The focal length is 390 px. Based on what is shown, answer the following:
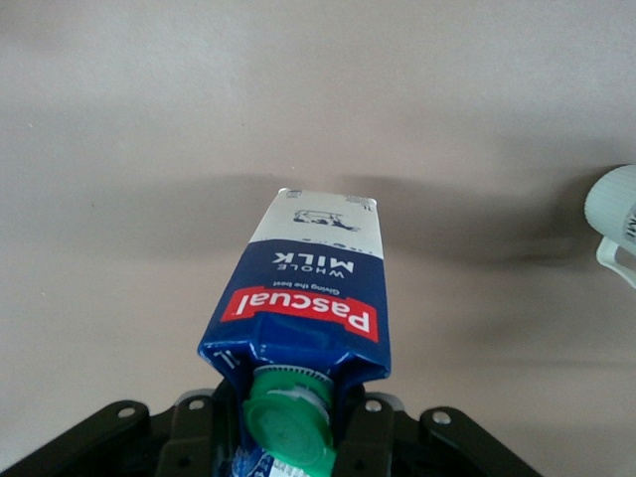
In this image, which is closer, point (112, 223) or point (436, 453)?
point (436, 453)

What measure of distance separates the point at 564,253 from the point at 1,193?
2.126 feet

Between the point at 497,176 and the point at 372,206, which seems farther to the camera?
the point at 497,176

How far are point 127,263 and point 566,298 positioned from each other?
526 millimetres

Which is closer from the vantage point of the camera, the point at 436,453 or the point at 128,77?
the point at 436,453

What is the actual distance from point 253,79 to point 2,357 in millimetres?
524

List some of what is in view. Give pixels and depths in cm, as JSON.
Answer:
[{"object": "carton", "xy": [309, 299], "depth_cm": 13.2}]

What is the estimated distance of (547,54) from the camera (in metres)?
0.356

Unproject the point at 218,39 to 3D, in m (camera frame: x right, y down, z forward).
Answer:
(-0.099, -0.196, 0.369)

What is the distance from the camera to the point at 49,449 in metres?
0.094

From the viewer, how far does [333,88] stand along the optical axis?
14.93 inches

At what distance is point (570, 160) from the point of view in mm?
390

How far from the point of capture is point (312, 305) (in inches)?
5.11

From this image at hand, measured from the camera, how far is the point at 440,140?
0.391 meters

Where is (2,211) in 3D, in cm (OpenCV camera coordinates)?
(-37.8, -3.8, 45.3)

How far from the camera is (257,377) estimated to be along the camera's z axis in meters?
0.122

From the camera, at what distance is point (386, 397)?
12.6 centimetres

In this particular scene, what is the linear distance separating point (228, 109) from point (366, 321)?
0.329 meters
